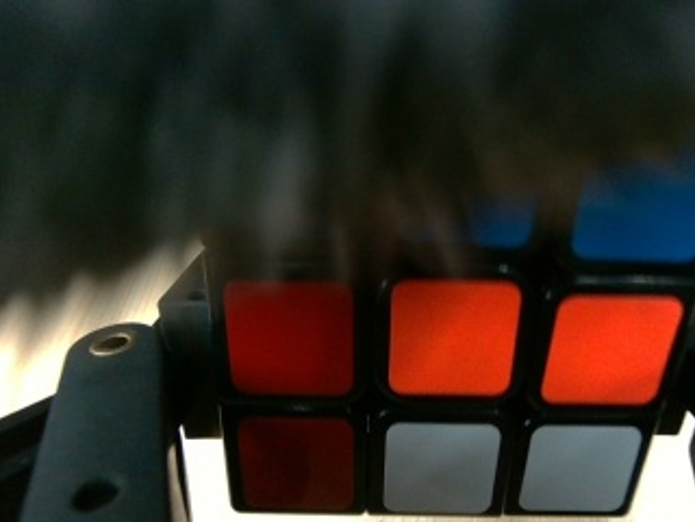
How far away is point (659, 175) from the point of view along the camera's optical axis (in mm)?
57

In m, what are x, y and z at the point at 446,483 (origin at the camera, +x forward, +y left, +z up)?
(0.074, -0.016, -0.036)

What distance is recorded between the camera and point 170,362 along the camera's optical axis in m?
0.074

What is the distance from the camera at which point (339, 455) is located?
7.5cm

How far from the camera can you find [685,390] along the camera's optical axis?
7.1cm

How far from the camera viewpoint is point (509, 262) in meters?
0.063

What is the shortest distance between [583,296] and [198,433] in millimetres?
65

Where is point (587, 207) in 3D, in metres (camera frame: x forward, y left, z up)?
(0.059, -0.032, 0.007)

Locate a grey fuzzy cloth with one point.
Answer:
(305,129)

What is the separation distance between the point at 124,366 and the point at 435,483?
50 millimetres

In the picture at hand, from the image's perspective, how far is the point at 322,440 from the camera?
7.4 cm

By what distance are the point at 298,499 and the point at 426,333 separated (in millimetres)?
37

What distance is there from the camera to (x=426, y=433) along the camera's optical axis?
0.072m

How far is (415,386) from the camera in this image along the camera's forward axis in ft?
0.227
